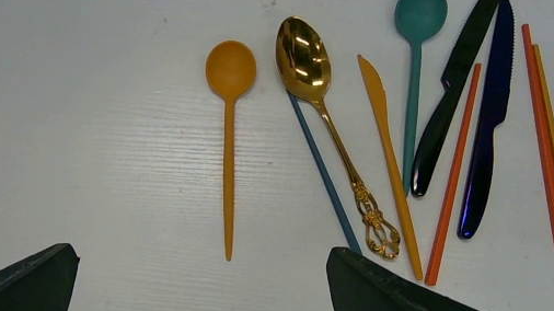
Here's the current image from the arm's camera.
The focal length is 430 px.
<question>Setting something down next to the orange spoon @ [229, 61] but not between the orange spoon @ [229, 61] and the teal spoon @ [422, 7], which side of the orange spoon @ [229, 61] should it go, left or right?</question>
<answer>Left</answer>
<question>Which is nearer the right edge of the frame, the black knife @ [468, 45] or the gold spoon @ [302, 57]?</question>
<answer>The black knife</answer>
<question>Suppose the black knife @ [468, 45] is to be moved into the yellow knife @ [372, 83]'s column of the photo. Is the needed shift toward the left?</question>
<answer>Yes</answer>
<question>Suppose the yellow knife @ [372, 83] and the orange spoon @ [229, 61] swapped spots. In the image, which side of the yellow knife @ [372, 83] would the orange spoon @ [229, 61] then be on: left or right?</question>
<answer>Right</answer>
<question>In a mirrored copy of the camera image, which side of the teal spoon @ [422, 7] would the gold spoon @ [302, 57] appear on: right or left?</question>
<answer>Right</answer>
